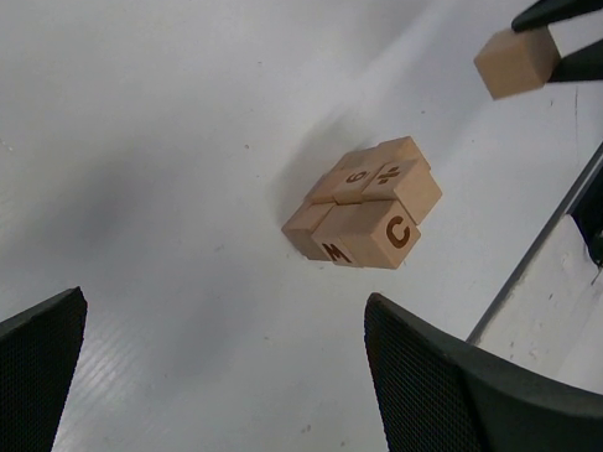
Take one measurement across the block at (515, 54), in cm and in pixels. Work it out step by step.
True span ≈ 3.7 cm
Opposite edges: (507, 29), (528, 90)
Apparent span = sqrt((528 - 507)^2 + (90 - 29)^2) = 65 px
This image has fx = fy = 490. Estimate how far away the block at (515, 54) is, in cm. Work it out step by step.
Distance from the camera = focal length * true span / apparent span = 490 * 3.7 / 65 = 27.9 cm
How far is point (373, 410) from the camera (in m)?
0.411
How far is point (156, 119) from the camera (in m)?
0.325
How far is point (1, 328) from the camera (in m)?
0.110
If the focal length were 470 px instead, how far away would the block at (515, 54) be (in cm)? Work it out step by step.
Distance from the camera = focal length * true span / apparent span = 470 * 3.7 / 65 = 26.8 cm
